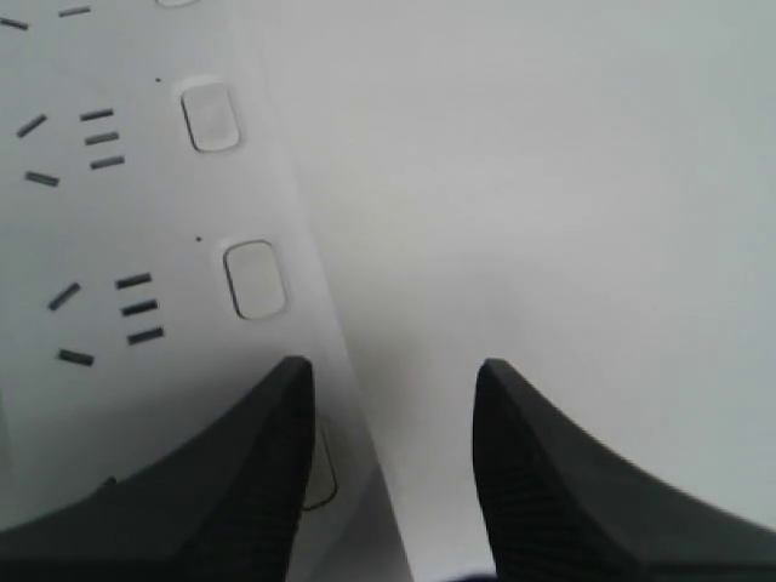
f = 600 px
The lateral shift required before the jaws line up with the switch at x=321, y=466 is sixteen millimetres to the left.
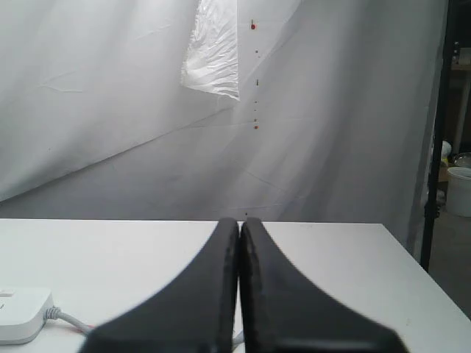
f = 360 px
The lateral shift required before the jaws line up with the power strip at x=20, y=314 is two hundred thirty millimetres to the left.
